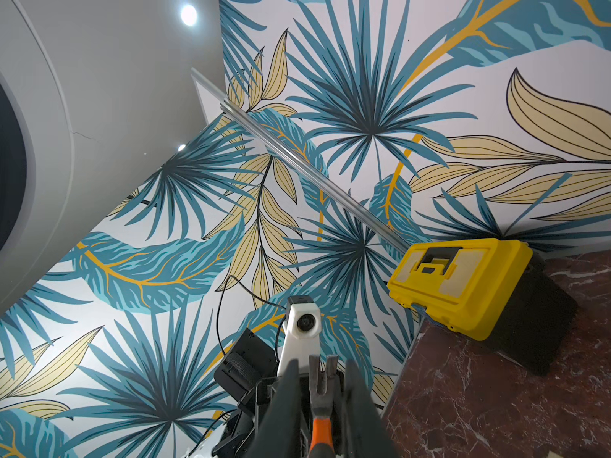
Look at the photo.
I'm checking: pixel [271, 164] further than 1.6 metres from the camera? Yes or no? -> No.
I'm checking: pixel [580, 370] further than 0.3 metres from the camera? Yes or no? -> Yes.
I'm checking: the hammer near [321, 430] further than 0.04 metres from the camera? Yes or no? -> Yes.
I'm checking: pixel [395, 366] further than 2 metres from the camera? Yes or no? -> No.
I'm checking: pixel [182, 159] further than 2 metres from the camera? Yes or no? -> No.
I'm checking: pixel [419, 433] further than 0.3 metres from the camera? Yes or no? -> Yes.
